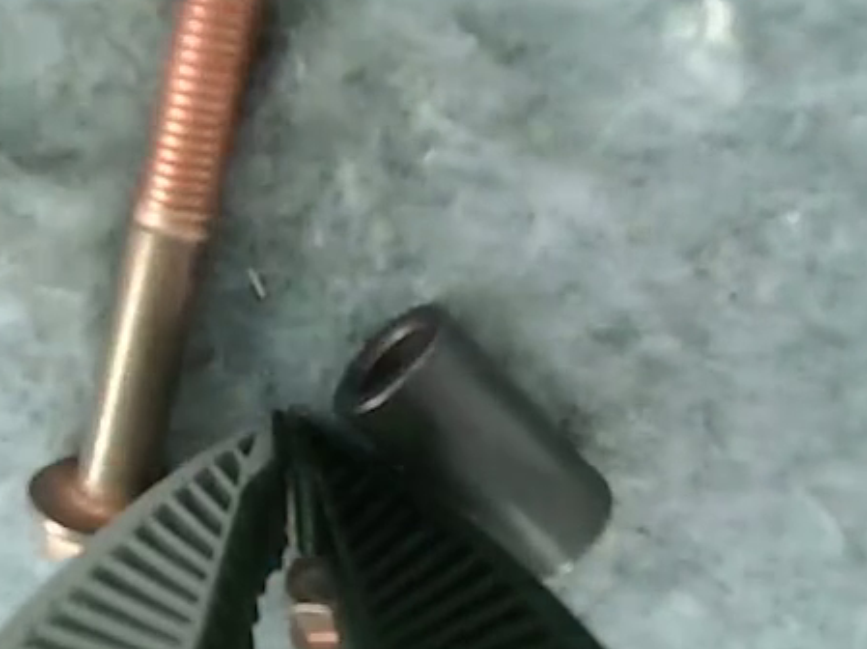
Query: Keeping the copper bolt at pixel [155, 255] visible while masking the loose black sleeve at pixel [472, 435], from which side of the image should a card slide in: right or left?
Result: right
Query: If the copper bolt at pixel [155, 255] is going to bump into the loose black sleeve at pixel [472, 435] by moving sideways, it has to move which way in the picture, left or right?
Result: right
